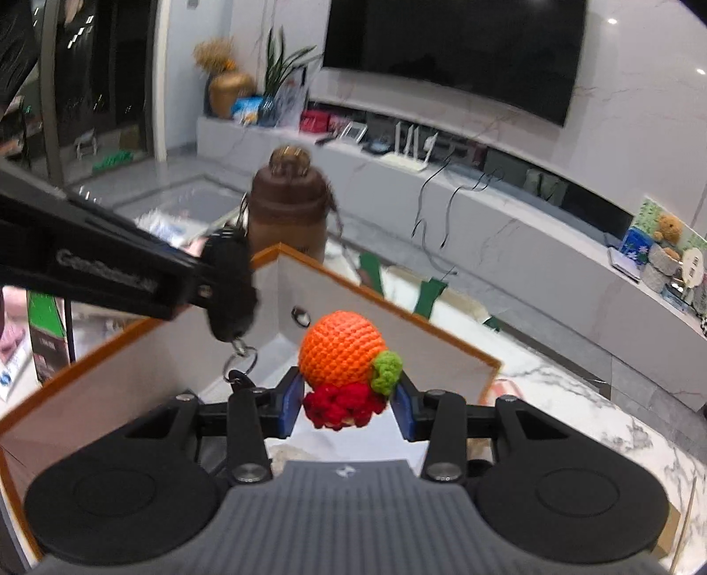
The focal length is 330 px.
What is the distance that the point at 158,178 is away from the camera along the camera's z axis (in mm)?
1818

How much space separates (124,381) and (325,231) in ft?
1.02

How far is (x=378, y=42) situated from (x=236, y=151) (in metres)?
1.14

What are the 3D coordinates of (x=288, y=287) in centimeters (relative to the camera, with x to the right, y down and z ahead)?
(-5.7, -1.0, 31.2)

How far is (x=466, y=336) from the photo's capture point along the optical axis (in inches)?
16.28

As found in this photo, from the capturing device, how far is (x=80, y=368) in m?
0.16

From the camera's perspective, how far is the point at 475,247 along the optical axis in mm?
1262

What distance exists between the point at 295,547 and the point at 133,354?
0.22 m

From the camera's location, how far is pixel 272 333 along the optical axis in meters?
0.35

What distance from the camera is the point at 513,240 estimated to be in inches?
45.18

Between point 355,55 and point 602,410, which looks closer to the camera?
point 602,410

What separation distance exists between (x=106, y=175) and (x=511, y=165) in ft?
8.71

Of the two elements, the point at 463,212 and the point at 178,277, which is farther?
the point at 463,212

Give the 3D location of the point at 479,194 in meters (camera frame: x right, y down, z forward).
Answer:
(0.523, -0.412, 1.212)

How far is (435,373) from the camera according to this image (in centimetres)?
25.9

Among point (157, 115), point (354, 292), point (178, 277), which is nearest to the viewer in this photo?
point (178, 277)

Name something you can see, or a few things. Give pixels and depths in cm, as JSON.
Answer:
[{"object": "crochet ball", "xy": [340, 354], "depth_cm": 12.7}]

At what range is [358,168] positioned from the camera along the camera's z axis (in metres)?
1.43
